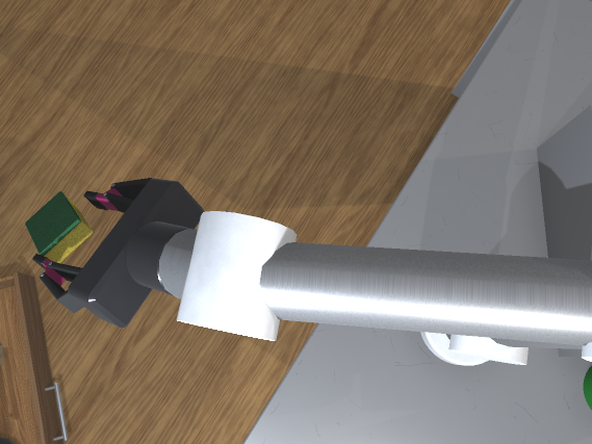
distance the point at x=397, y=438 and the sponge @ x=58, y=228
Somewhere around 519 millimeters.

Can you tell how far the point at x=451, y=240 is from the camera?
About 924 millimeters.

What distance is the sponge @ x=58, y=228 from the camera at?
Roughly 743 millimeters from the viewpoint.

how far behind the point at x=250, y=306, depth-wise, is the point at x=576, y=220?
Just about 320 millimeters.

For this image, determine the depth of the point at x=154, y=431.
The point at x=154, y=431 sits about 1729 millimeters away.

Could you estimate how far the point at x=397, y=438 is from the camera?
867 millimeters from the camera.

